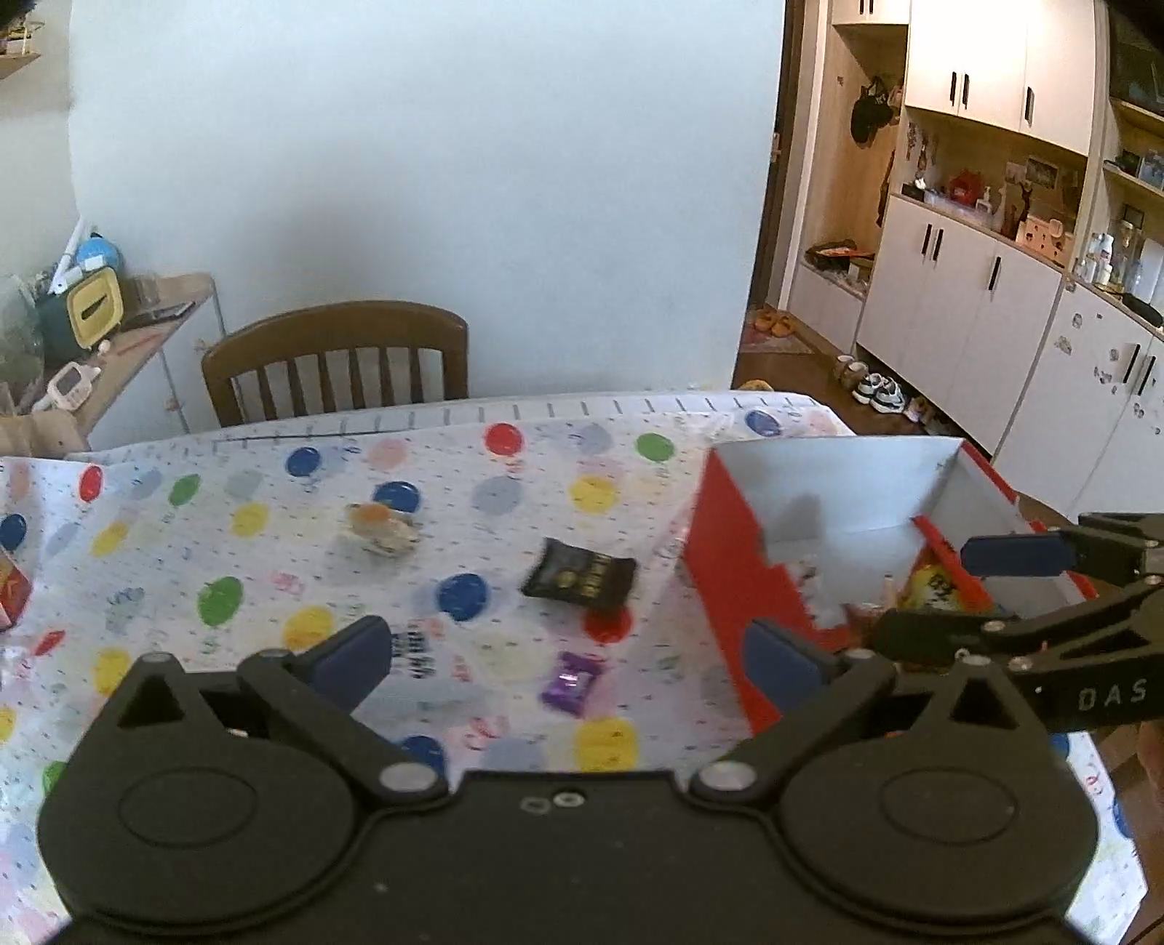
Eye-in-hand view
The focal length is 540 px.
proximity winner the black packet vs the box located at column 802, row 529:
the black packet
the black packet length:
7 cm
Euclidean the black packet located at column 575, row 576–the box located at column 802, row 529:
21 cm
